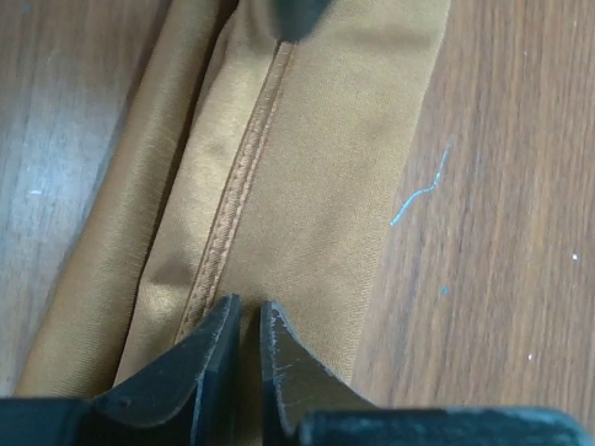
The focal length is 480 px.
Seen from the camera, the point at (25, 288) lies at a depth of 13.4 cm.
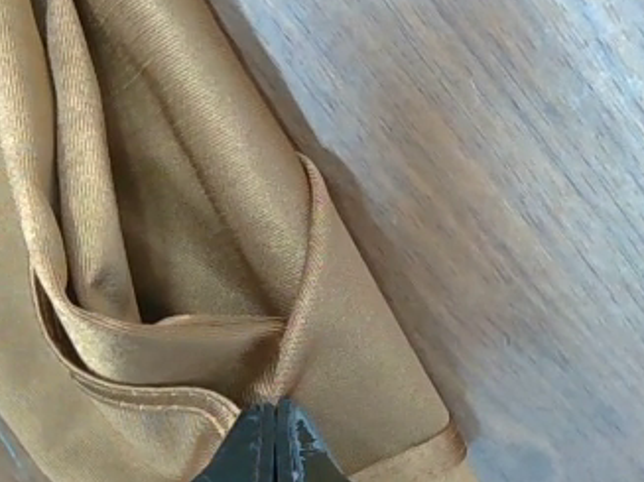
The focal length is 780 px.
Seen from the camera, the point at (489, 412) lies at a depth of 17.1 cm.
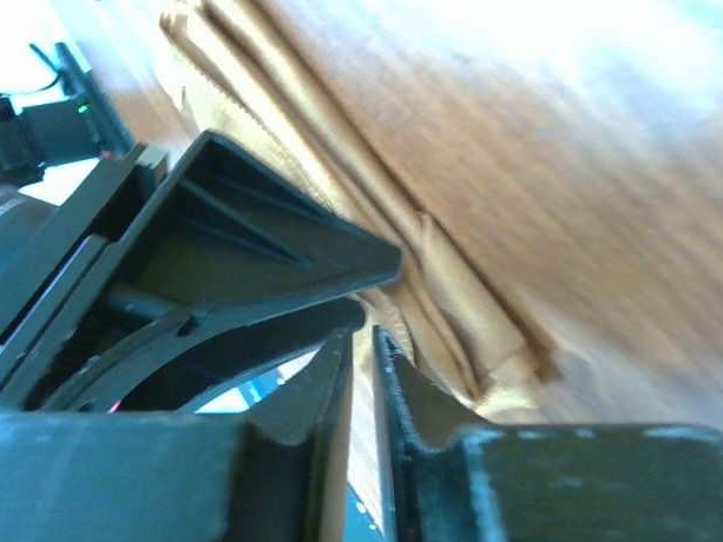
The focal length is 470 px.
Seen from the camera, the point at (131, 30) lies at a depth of 35.1 cm.
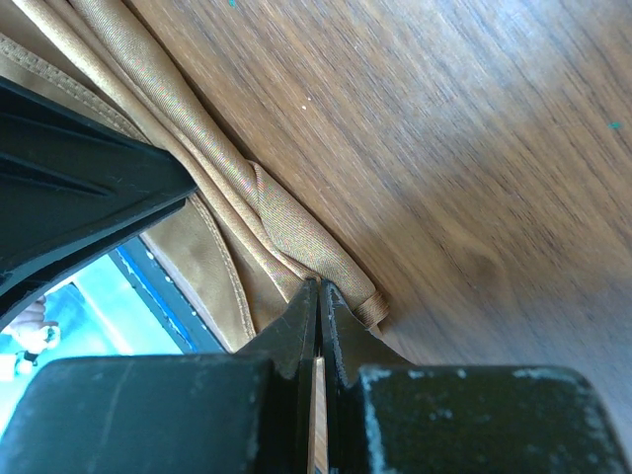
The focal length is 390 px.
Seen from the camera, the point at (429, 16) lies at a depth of 7.8 cm.
